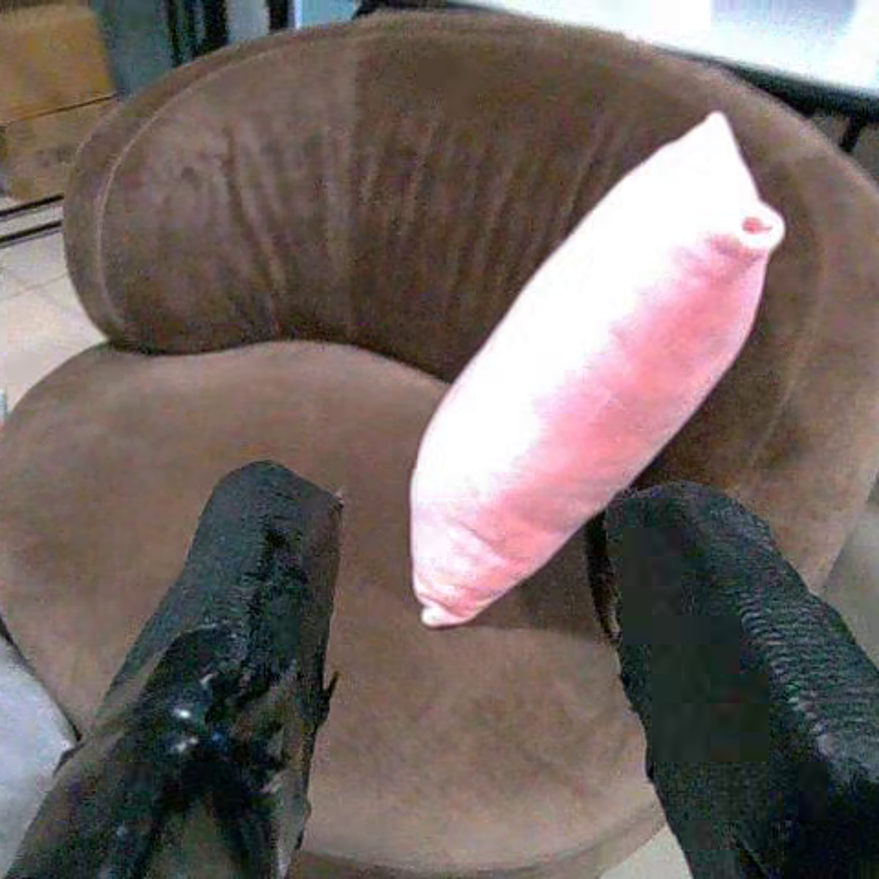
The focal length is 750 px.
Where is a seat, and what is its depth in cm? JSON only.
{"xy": [304, 224], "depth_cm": 85.4}
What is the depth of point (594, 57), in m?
0.746
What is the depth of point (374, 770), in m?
0.525
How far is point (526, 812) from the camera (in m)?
0.524
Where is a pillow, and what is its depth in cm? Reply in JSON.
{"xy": [619, 337], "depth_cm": 45.4}
